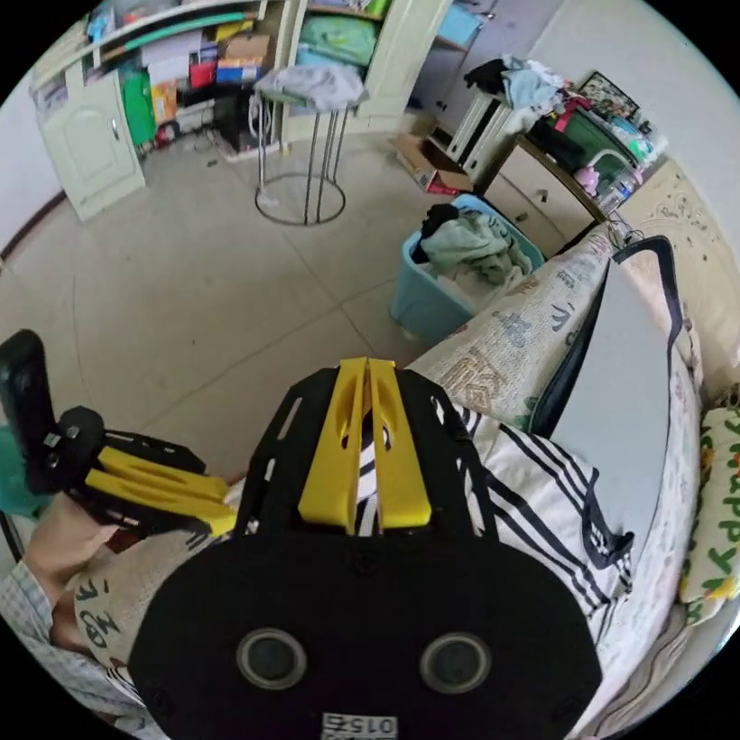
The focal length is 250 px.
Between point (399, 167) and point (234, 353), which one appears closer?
point (234, 353)

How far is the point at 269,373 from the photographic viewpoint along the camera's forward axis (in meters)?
0.744

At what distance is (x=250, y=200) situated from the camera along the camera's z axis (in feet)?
3.143

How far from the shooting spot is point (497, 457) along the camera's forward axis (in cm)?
25.6

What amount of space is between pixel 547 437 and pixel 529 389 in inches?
2.83

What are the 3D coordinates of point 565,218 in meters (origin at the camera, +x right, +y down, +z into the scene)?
(1.025, -0.779, 0.948)

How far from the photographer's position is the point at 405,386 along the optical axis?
100mm

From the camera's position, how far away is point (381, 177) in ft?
4.087

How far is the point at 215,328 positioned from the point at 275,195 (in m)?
0.748

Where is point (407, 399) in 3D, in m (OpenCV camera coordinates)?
(0.014, 0.011, 0.094)

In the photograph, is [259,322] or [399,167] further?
[399,167]

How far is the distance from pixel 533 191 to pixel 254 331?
152.2 centimetres

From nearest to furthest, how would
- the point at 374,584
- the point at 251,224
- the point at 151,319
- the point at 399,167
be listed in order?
the point at 374,584 → the point at 151,319 → the point at 251,224 → the point at 399,167

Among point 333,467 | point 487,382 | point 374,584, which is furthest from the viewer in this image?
point 487,382

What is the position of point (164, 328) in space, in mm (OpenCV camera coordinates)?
(-709, -139, 699)

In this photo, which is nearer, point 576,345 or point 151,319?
point 576,345

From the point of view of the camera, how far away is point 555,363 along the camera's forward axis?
13.92 inches

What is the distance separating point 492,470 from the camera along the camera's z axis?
9.74 inches

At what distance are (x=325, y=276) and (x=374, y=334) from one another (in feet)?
0.970

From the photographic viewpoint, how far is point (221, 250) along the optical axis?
33.24 inches

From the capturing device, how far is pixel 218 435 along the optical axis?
64.8 centimetres

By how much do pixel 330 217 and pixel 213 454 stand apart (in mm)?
1058

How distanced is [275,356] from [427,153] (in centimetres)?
159.0
